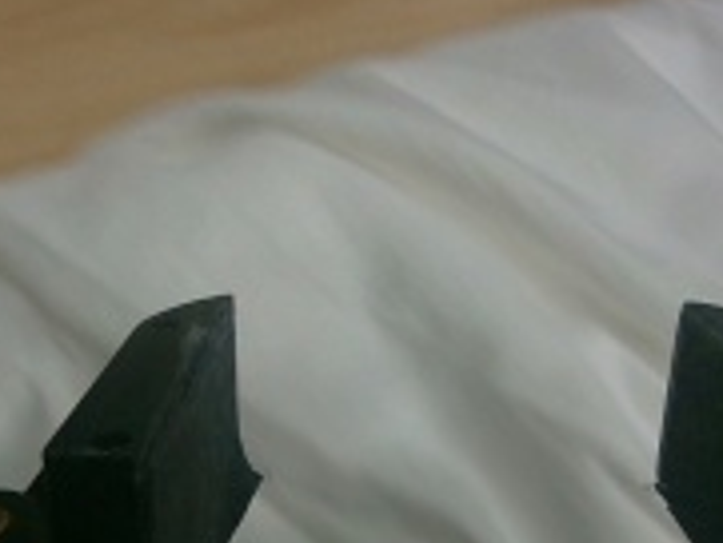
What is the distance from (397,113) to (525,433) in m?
0.111

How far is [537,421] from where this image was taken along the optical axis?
0.663 ft

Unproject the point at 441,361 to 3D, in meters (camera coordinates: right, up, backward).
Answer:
(0.019, -0.022, -0.208)

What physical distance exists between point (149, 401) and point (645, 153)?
0.755ft

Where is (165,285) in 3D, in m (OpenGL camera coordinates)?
(-0.046, -0.004, -0.207)

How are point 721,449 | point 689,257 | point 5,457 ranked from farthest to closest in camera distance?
point 689,257 → point 5,457 → point 721,449

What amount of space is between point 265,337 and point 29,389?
0.172 ft

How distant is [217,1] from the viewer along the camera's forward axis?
28.7 centimetres

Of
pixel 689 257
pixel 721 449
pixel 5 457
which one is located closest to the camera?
pixel 721 449

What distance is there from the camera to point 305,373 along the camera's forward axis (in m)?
0.199

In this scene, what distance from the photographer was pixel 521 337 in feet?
0.709

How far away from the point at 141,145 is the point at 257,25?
0.068 meters

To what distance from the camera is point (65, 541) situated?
7.0 centimetres

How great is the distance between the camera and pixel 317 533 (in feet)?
0.573

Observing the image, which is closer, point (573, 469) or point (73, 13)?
point (573, 469)

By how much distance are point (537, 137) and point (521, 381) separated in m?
0.093

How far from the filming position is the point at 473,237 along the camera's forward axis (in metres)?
0.236

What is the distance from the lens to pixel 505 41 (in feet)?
0.995

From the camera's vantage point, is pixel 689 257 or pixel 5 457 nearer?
pixel 5 457

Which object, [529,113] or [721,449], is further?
[529,113]

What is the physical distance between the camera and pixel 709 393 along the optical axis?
0.094 metres

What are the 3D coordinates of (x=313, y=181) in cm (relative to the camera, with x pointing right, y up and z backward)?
(-1.3, 2.4, -24.0)

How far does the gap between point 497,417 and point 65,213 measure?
11.6cm
